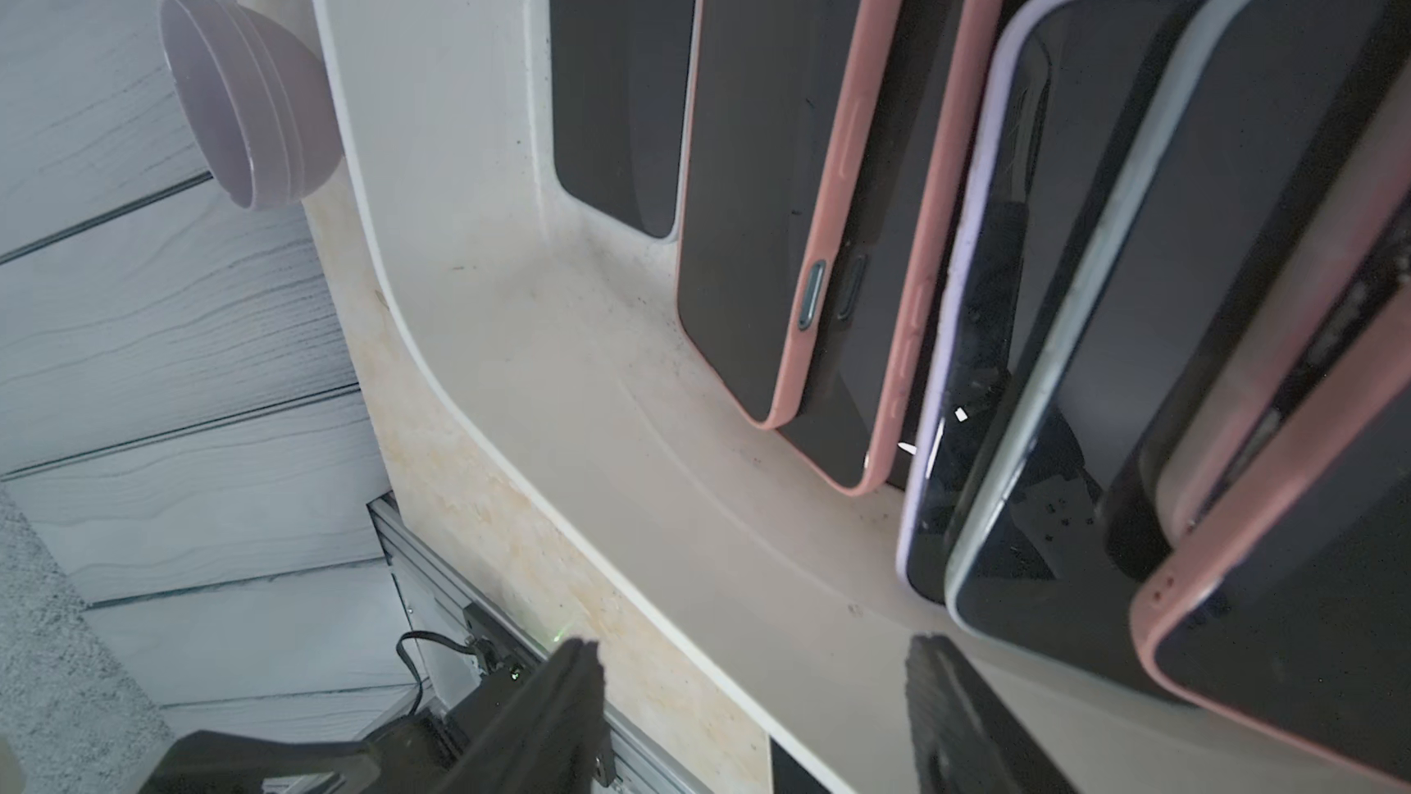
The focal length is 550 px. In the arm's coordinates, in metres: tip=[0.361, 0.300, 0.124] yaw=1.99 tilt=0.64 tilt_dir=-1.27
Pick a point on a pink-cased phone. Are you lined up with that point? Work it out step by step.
Pink-cased phone: pixel (1366, 207)
Spot straight below the gripper: (931, 428)
Gap right in the picture ≈ 0.066 m
Gap up in the picture ≈ 0.066 m
Picture right, in the arm's axes = (cos(yaw), sin(yaw)) = (cos(1.99), sin(1.99)) = (-0.407, 0.913)
Picture up, in the arm's axes = (-sin(yaw), cos(yaw)) = (-0.913, -0.407)
Move = gap right · picture right + gap up · picture up = 0.066 · (-0.407, 0.913) + 0.066 · (-0.913, -0.407) = (-0.087, 0.033) m
Goal = tip + move = (0.361, 0.300) + (-0.087, 0.033) = (0.274, 0.333) m
Distance to move = √((-0.087)² + 0.033²) = 0.093 m
Lined up (within 0.02 m)? 0.093 ≥ 0.02, so no
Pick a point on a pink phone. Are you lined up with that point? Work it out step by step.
Pink phone: pixel (1344, 614)
Spot straight below the gripper: (931, 428)
Gap right in the picture ≈ 0.084 m
Gap up in the picture ≈ -0.003 m
Picture right, in the arm's axes = (cos(yaw), sin(yaw)) = (cos(1.99), sin(1.99)) = (-0.407, 0.913)
Picture up, in the arm's axes = (-sin(yaw), cos(yaw)) = (-0.913, -0.407)
Move = gap right · picture right + gap up · picture up = 0.084 · (-0.407, 0.913) + (-0.003) · (-0.913, -0.407) = (-0.031, 0.078) m
Goal = tip + move = (0.361, 0.300) + (-0.031, 0.078) = (0.330, 0.378) m
Distance to move = √((-0.031)² + 0.078²) = 0.084 m
Lined up (within 0.02 m)? 0.084 ≥ 0.02, so no
